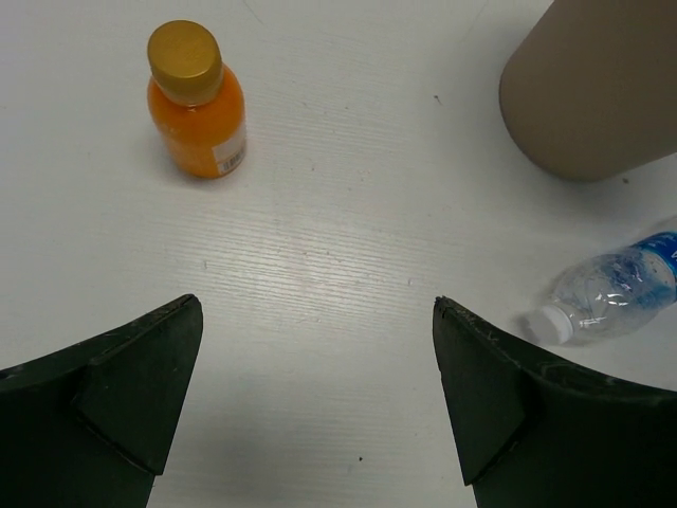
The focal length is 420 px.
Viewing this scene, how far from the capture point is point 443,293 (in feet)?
1.151

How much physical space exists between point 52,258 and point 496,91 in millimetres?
412

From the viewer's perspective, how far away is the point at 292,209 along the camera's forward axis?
0.344 metres

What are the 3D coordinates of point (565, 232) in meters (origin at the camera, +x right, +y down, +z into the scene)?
(0.218, -0.024, 0.382)

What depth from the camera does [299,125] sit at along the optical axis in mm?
359

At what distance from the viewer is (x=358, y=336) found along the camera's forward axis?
1.090 ft

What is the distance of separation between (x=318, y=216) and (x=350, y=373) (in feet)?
0.423

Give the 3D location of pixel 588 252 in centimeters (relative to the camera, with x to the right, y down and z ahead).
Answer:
(24.0, -0.5, 38.2)

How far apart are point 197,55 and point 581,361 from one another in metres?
0.381

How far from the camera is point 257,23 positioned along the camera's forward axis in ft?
1.215

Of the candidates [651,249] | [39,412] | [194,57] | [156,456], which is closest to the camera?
[39,412]

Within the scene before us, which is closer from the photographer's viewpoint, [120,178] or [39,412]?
[39,412]

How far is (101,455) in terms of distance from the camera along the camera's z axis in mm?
86

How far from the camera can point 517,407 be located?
8.0 cm

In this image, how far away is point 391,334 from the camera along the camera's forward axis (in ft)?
1.106

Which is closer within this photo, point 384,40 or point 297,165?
point 297,165

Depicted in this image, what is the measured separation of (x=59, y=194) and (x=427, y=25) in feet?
1.181

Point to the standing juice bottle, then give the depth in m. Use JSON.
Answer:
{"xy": [198, 105], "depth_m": 0.252}
